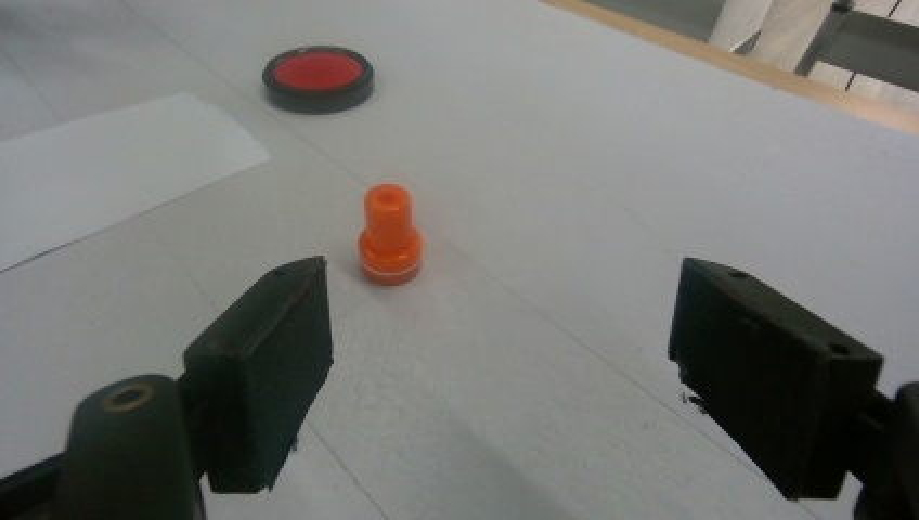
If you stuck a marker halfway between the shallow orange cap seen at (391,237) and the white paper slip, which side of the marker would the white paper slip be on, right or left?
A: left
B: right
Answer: A: left
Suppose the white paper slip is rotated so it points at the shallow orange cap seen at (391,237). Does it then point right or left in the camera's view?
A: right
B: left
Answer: A: right
